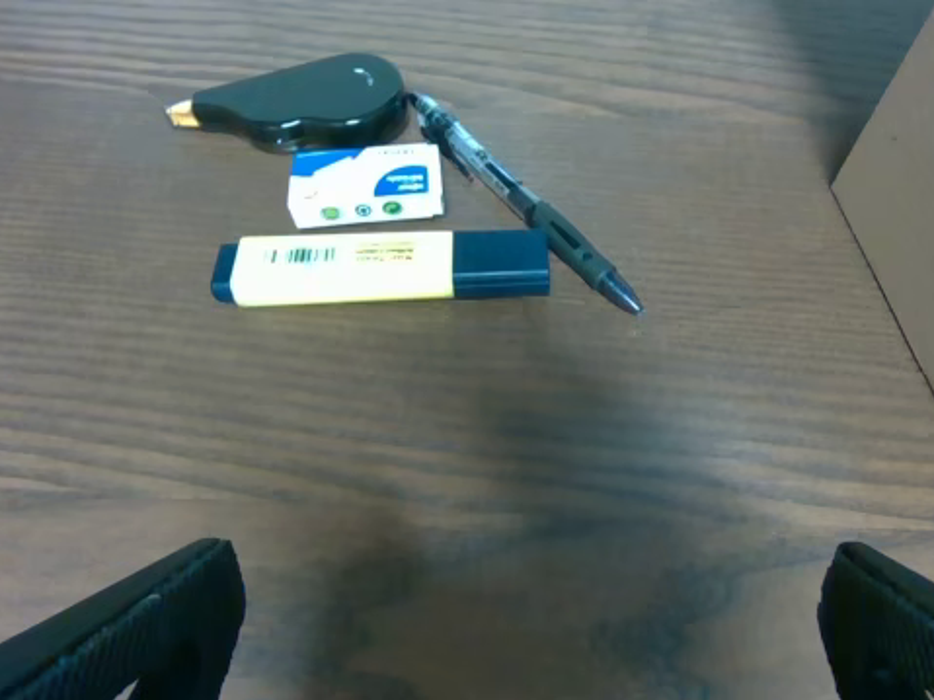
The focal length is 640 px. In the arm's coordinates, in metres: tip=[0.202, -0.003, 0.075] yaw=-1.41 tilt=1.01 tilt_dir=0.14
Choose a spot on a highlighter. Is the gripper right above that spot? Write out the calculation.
Highlighter: pixel (309, 270)
Going straight down, the gripper lands at: (513, 650)
Gap right in the picture ≈ -0.072 m
Gap up in the picture ≈ 0.115 m
Picture right, in the arm's axes = (cos(yaw), sin(yaw)) = (cos(-1.41), sin(-1.41)) = (0.160, -0.987)
Picture up, in the arm's axes = (-sin(yaw), cos(yaw)) = (0.987, 0.160)
Move = gap right * picture right + gap up * picture up = -0.072 * (0.160, -0.987) + 0.115 * (0.987, 0.160) = (0.102, 0.089) m
Goal = tip + move = (0.202, -0.003) + (0.102, 0.089) = (0.304, 0.086) m
Length of the move = sqrt(0.102^2 + 0.089^2) = 0.135 m
Lined up (within 0.02 m)? 0.135 >= 0.02, so no
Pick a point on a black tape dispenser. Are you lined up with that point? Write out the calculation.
Black tape dispenser: pixel (320, 104)
Going straight down, the gripper lands at: (513, 650)
Gap right in the picture ≈ -0.082 m
Gap up in the picture ≈ 0.196 m
Picture right, in the arm's axes = (cos(yaw), sin(yaw)) = (cos(-1.41), sin(-1.41)) = (0.160, -0.987)
Picture up, in the arm's axes = (-sin(yaw), cos(yaw)) = (0.987, 0.160)
Move = gap right * picture right + gap up * picture up = -0.082 * (0.160, -0.987) + 0.196 * (0.987, 0.160) = (0.180, 0.112) m
Goal = tip + move = (0.202, -0.003) + (0.180, 0.112) = (0.382, 0.109) m
Length of the move = sqrt(0.180^2 + 0.112^2) = 0.212 m
Lined up (within 0.02 m)? 0.212 >= 0.02, so no
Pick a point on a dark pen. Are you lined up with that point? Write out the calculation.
Dark pen: pixel (447, 133)
Going straight down, the gripper lands at: (513, 650)
Gap right in the picture ≈ -0.031 m
Gap up in the picture ≈ 0.190 m
Picture right, in the arm's axes = (cos(yaw), sin(yaw)) = (cos(-1.41), sin(-1.41)) = (0.160, -0.987)
Picture up, in the arm's axes = (-sin(yaw), cos(yaw)) = (0.987, 0.160)
Move = gap right * picture right + gap up * picture up = -0.031 * (0.160, -0.987) + 0.190 * (0.987, 0.160) = (0.183, 0.061) m
Goal = tip + move = (0.202, -0.003) + (0.183, 0.061) = (0.385, 0.058) m
Length of the move = sqrt(0.183^2 + 0.061^2) = 0.193 m
Lined up (within 0.02 m)? 0.193 >= 0.02, so no
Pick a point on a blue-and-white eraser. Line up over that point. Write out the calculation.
Blue-and-white eraser: pixel (355, 186)
Going straight down, the gripper lands at: (513, 650)
Gap right in the picture ≈ -0.061 m
Gap up in the picture ≈ 0.153 m
Picture right, in the arm's axes = (cos(yaw), sin(yaw)) = (cos(-1.41), sin(-1.41)) = (0.160, -0.987)
Picture up, in the arm's axes = (-sin(yaw), cos(yaw)) = (0.987, 0.160)
Move = gap right * picture right + gap up * picture up = -0.061 * (0.160, -0.987) + 0.153 * (0.987, 0.160) = (0.141, 0.085) m
Goal = tip + move = (0.202, -0.003) + (0.141, 0.085) = (0.343, 0.082) m
Length of the move = sqrt(0.141^2 + 0.085^2) = 0.165 m
Lined up before the move (within 0.02 m)? 0.165 >= 0.02, so no
